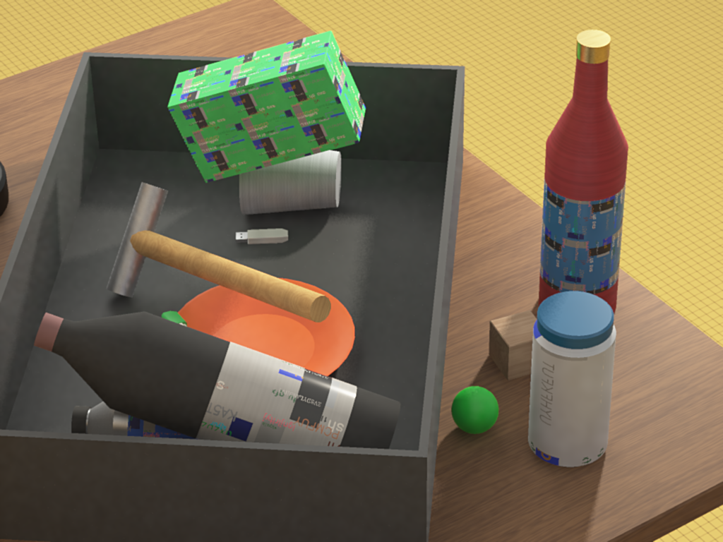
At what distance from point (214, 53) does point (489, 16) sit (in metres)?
1.620

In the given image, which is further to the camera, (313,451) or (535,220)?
(535,220)

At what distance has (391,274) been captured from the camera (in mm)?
2121

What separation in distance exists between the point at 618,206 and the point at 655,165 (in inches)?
65.25

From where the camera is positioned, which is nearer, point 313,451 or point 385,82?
point 313,451

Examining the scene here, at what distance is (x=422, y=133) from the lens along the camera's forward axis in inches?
88.80

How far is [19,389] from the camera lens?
6.526ft

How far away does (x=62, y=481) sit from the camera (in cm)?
178.8

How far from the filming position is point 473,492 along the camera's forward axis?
6.149 ft

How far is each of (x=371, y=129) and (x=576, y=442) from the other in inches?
20.46

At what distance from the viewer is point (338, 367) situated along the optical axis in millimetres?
2008

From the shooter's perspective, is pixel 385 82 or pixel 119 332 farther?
pixel 385 82

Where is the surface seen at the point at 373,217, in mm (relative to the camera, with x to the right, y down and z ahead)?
(13, -55, 2198)

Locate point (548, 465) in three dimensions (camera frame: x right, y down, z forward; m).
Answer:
(0.166, 0.173, 1.901)

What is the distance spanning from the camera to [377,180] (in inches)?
88.63

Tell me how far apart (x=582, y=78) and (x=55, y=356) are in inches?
22.12

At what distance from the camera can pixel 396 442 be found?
1923mm
